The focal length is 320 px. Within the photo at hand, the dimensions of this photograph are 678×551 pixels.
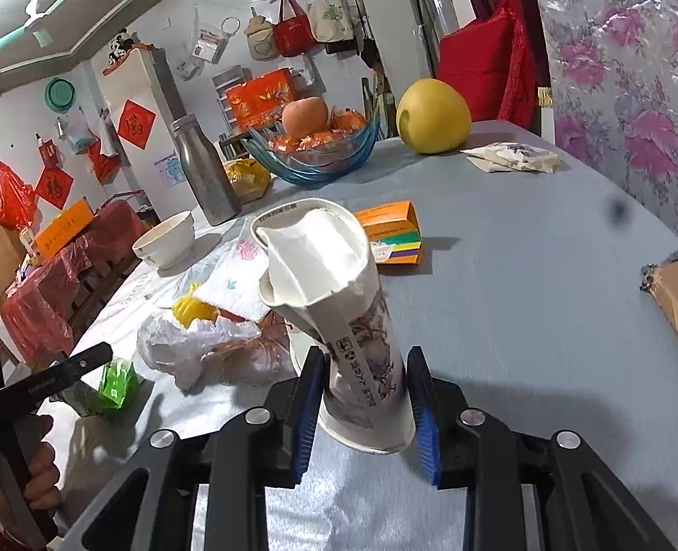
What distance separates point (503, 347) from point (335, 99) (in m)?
2.478

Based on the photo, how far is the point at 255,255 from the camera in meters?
0.279

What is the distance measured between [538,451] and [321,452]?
0.132 m

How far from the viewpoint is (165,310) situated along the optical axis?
367 millimetres

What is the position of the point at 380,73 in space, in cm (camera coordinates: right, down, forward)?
(27.6, -147.2, 200.4)

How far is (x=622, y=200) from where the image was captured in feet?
0.795

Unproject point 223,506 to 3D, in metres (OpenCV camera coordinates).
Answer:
(-0.024, 0.045, 0.049)

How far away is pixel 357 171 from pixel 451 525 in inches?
20.54

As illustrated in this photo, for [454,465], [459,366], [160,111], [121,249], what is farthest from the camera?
[160,111]

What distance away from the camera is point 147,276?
0.493 meters

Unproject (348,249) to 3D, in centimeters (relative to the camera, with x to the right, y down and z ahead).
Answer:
(0.3, -0.8, 10.1)

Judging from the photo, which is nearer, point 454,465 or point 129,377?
point 454,465

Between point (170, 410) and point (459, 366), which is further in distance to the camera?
point (170, 410)

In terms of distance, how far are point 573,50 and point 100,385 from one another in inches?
32.66

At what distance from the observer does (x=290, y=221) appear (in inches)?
4.69

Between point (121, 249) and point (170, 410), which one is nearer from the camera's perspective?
point (170, 410)

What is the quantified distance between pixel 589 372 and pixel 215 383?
0.265m

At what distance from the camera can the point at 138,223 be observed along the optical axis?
1.768 metres

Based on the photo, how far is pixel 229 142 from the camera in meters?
2.049

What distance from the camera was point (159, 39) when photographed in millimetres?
1861

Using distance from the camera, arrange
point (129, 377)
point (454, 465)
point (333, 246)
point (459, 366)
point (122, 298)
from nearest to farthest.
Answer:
point (454, 465) < point (333, 246) < point (459, 366) < point (129, 377) < point (122, 298)

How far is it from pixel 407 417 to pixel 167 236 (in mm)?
443

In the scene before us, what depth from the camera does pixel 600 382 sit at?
0.130 m
